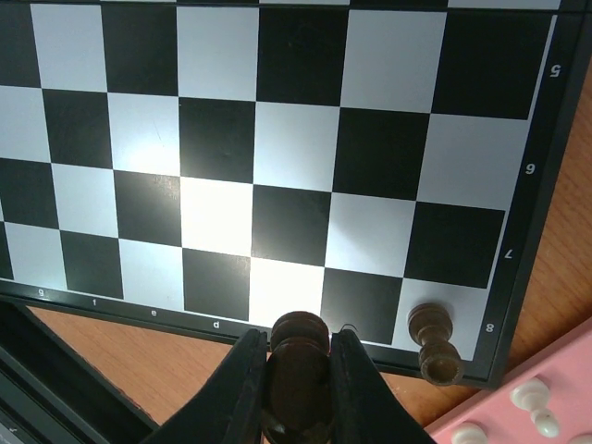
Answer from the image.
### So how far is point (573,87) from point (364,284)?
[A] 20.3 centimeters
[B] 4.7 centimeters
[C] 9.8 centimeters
C

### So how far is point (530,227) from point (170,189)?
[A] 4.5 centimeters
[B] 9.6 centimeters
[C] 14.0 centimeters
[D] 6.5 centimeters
C

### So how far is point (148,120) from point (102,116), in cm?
2.1 centimeters

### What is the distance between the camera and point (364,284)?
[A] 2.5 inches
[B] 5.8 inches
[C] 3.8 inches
B

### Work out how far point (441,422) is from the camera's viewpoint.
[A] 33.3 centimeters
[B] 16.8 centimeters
B

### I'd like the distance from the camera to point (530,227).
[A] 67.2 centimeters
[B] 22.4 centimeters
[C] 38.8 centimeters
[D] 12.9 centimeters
D

